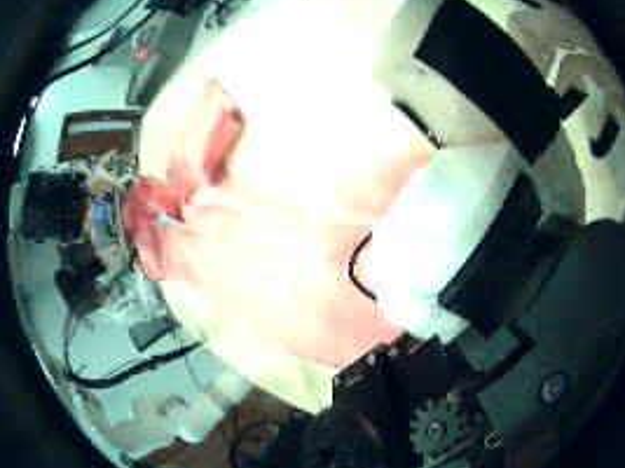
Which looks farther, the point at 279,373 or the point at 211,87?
the point at 279,373

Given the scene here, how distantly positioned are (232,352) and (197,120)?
0.49m

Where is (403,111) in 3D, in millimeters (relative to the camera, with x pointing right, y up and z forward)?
(68, 93, 104)

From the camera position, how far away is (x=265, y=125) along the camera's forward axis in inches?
6.44

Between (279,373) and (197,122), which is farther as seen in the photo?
(279,373)

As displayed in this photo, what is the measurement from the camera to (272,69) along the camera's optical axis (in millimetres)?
143

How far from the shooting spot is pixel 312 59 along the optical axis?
0.12 metres

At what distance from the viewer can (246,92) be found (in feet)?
0.54

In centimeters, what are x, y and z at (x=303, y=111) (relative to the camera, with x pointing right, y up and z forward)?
(-1.1, 11.3, 14.1)

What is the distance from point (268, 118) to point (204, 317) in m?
0.45

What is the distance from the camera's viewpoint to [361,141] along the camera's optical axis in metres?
0.13

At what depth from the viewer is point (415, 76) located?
90mm

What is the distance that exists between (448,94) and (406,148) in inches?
2.27

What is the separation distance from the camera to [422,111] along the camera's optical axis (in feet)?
0.32

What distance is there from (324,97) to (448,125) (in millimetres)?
106

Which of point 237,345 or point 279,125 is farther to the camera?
point 237,345

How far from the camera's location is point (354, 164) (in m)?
0.13

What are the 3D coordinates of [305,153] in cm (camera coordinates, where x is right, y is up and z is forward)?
(-0.7, 7.4, 15.2)

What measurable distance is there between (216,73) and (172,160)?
19.5 centimetres

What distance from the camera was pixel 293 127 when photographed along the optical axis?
0.15 metres

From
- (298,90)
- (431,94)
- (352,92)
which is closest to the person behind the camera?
(431,94)

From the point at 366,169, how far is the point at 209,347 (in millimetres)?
645

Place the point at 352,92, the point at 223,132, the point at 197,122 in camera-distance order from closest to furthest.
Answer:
1. the point at 352,92
2. the point at 223,132
3. the point at 197,122
